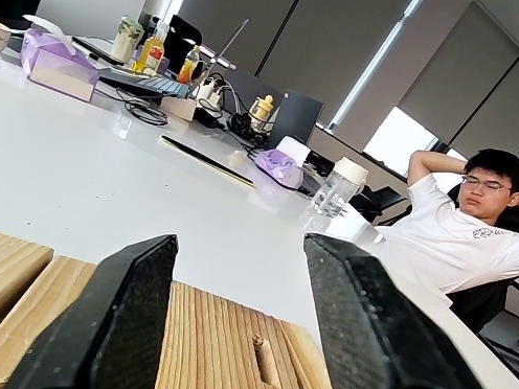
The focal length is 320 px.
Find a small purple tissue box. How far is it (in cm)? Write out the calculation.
Location: (50, 66)
Edge pixels: (50, 87), (65, 46)
Apparent size = √((65 - 50)² + (87 - 46)²) = 44 px
Real size ≈ 6.9 cm
Distance from the camera = focal length × real size / apparent size = 320 × 6.9 / 44 = 50.2 cm
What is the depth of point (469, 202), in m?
0.993
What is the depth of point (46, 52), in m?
0.494
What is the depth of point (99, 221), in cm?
28.7
